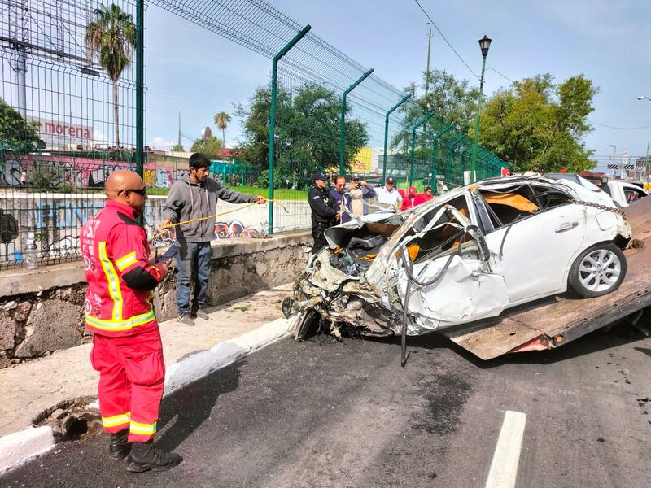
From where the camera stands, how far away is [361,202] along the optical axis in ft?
30.3

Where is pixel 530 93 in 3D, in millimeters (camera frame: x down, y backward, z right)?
(-9273, -29016, 12641)

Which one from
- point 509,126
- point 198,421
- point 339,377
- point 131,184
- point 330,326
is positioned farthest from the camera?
point 509,126

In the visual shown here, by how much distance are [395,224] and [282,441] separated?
3.32m

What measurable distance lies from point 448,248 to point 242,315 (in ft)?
9.47

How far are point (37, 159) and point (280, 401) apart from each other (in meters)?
3.24

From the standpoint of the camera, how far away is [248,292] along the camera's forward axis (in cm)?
721

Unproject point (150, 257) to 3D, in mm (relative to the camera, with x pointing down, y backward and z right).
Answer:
(86, -2994, -1118)

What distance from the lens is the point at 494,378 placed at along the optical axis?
14.3ft

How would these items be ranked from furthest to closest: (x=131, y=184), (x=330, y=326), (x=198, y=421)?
(x=330, y=326)
(x=198, y=421)
(x=131, y=184)

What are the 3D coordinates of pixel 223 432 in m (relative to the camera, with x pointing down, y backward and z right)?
(1.36, -3.39, -0.74)

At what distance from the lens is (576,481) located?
2.79 meters

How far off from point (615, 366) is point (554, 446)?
197 cm

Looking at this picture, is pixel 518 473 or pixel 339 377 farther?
pixel 339 377

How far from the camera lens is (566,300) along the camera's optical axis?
528 cm

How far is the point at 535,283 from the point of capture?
16.6 feet

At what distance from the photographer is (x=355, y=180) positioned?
975 centimetres

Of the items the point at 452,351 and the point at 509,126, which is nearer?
the point at 452,351

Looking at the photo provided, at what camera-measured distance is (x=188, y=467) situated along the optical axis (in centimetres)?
296

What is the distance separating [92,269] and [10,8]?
10.2 ft

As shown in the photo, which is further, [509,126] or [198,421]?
[509,126]

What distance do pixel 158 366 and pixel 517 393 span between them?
2960 mm

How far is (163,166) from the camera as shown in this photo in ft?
37.2
